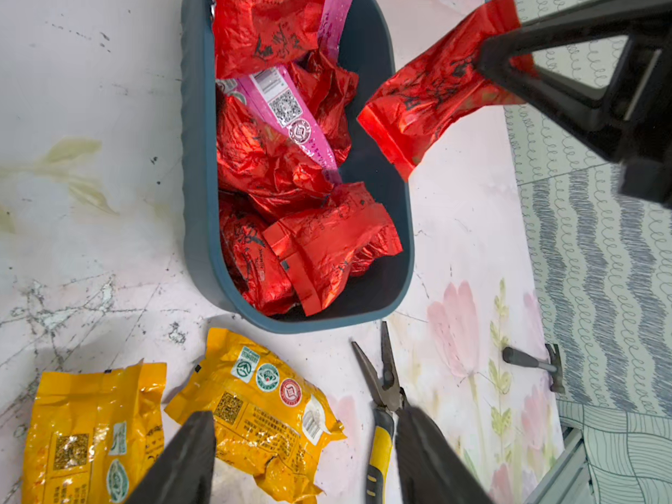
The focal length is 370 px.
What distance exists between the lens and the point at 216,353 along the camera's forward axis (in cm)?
22.3

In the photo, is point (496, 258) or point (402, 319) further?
point (496, 258)

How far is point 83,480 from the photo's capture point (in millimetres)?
156

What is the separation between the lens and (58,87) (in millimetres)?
183

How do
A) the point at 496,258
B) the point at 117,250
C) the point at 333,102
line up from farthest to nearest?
the point at 496,258 > the point at 333,102 > the point at 117,250

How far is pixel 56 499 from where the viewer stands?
0.15 m

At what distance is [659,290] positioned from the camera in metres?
0.57

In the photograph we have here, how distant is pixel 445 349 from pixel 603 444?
1.372 ft

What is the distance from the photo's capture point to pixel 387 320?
35.2cm

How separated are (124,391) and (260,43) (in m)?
0.18

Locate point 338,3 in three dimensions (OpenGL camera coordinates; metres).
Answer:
(0.001, 0.177, -0.268)

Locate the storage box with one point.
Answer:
[198,186]

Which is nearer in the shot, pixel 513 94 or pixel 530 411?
pixel 513 94

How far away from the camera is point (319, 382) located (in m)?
0.29

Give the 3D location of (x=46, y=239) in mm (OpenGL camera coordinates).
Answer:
(-147, 6, -174)

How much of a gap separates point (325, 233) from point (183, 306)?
96 millimetres

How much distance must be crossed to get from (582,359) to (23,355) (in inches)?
28.99

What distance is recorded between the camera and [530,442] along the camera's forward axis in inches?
20.60
